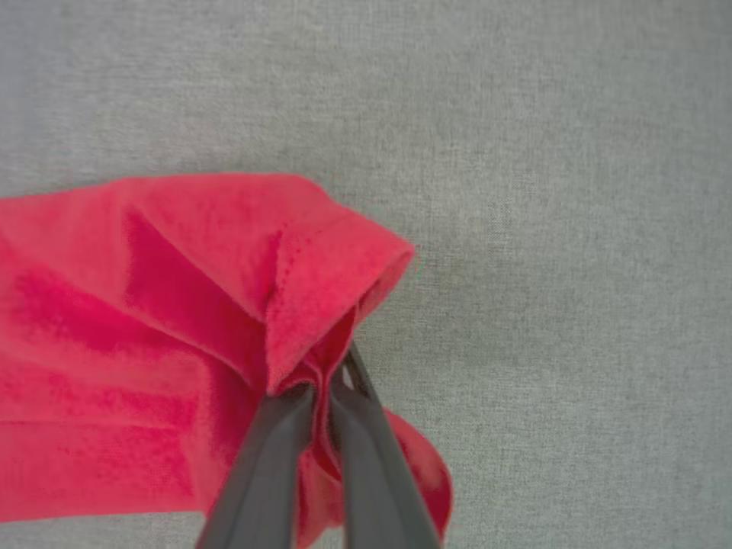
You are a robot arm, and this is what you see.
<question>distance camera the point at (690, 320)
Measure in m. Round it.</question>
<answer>about 0.18m</answer>
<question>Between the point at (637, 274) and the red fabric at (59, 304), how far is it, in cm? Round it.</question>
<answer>about 24cm</answer>
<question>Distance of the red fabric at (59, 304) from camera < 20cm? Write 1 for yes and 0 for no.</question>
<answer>1</answer>
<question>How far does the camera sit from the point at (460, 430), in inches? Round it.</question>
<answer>about 6in</answer>
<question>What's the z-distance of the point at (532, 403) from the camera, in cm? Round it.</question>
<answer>about 17cm</answer>
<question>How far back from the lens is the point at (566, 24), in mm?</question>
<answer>about 179mm</answer>
